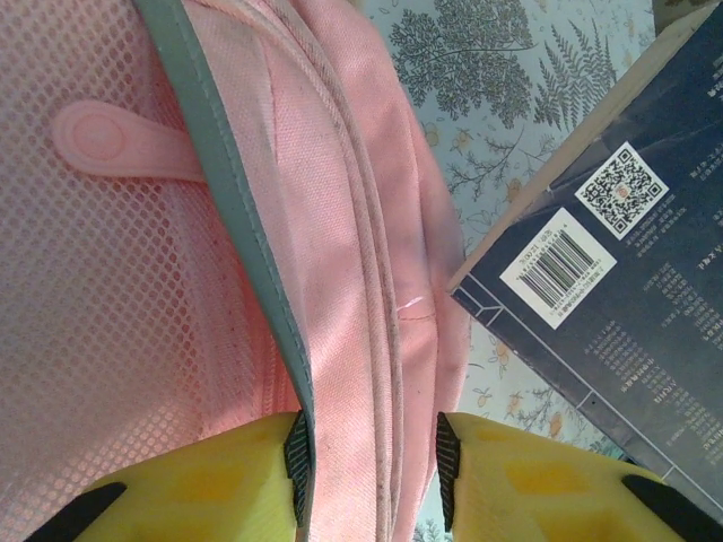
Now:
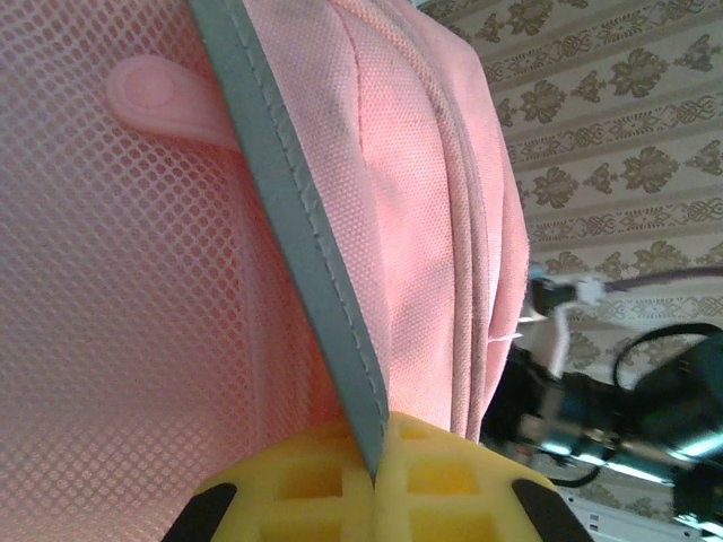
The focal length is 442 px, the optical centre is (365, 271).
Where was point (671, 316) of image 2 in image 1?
out of view
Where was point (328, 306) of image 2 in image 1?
moved
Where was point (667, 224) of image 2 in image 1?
out of view
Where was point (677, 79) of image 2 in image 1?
out of view
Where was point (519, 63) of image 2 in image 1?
out of view
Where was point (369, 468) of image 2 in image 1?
on the gripper
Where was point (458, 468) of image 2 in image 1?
on the gripper
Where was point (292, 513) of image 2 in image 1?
on the gripper
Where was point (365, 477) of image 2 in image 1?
on the gripper
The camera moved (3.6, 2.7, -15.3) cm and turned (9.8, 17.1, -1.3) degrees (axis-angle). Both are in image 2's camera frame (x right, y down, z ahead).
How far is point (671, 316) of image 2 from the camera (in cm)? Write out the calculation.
Match in image 1: out of view, so can't triangulate
Depth by eye ≈ 66.8 cm
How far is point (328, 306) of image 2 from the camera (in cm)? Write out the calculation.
Match in image 1: it moved, so can't triangulate
Depth by eye ≈ 7.2 cm
